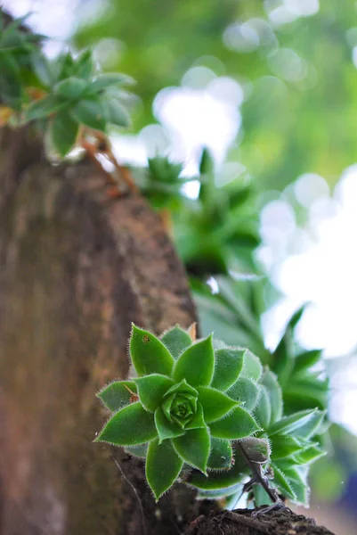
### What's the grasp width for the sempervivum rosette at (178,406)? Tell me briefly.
Maybe 5.7 cm.

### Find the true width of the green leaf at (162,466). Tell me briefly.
1.3 cm

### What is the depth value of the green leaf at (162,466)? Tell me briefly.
Roughly 29.2 cm from the viewpoint.

